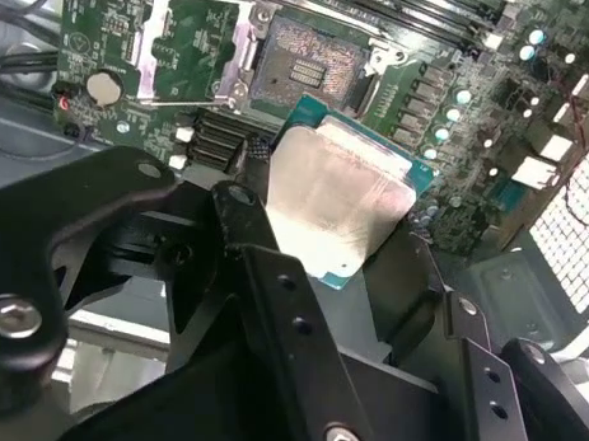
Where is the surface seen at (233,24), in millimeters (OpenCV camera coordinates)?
(-35, -111, 288)

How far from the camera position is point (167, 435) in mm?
60

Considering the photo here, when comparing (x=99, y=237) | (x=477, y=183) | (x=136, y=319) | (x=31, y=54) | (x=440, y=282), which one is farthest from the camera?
(x=477, y=183)

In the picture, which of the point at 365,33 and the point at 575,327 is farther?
the point at 365,33

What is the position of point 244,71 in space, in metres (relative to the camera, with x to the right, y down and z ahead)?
(-0.029, -0.087, 0.296)

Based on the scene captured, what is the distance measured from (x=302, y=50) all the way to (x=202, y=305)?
0.23 meters

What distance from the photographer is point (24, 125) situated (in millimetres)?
321

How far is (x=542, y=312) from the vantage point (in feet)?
0.90

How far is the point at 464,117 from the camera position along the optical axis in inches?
12.47

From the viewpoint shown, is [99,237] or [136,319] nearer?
[99,237]

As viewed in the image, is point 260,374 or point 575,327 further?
point 575,327

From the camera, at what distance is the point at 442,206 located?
35.5 cm

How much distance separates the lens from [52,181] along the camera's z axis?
0.281 feet

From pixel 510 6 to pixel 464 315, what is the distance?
0.745 ft

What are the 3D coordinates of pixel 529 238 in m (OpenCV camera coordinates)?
(0.148, 0.011, 0.316)

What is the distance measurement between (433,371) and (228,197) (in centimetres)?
5.6

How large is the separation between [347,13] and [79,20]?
0.502 feet

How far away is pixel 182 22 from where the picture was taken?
0.29 meters

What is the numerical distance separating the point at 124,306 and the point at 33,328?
17.2 cm

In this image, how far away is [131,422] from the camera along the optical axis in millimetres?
60

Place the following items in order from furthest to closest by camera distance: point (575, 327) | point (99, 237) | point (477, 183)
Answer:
point (477, 183)
point (575, 327)
point (99, 237)

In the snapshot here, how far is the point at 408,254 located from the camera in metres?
0.14

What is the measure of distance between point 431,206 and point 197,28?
0.623ft
